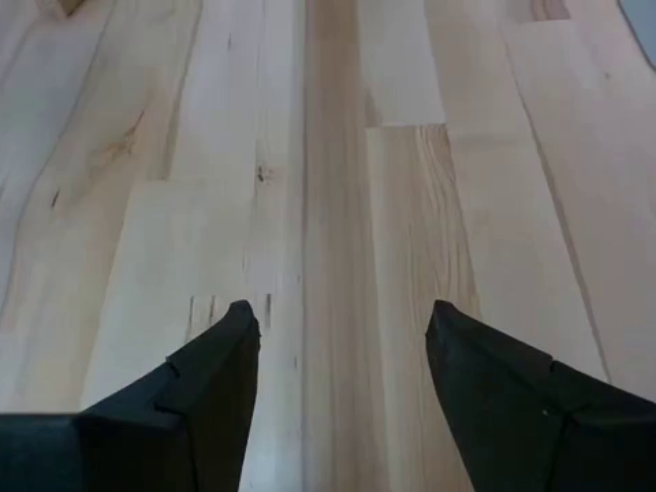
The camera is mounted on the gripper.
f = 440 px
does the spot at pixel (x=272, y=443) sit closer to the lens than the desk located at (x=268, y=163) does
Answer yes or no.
Yes.

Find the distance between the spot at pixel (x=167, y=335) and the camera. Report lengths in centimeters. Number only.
20

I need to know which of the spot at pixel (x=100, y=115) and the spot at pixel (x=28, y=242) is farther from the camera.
spot at pixel (x=100, y=115)

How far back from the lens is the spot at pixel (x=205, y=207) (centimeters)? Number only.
23

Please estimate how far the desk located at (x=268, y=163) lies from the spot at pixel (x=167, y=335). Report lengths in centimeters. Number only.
11

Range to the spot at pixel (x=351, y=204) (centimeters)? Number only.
23

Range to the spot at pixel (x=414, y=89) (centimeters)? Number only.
26

